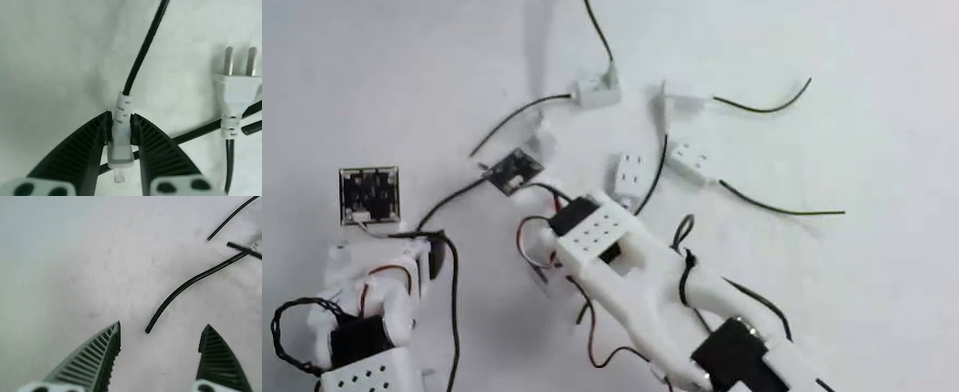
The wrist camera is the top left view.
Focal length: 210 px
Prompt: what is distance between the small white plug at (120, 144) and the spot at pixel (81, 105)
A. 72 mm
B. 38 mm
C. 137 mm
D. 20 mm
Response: B.

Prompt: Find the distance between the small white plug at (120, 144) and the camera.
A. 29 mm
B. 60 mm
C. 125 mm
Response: C.

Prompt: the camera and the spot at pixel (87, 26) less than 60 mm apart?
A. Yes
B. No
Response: B.

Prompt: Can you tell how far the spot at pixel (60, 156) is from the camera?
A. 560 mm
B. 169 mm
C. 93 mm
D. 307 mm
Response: C.

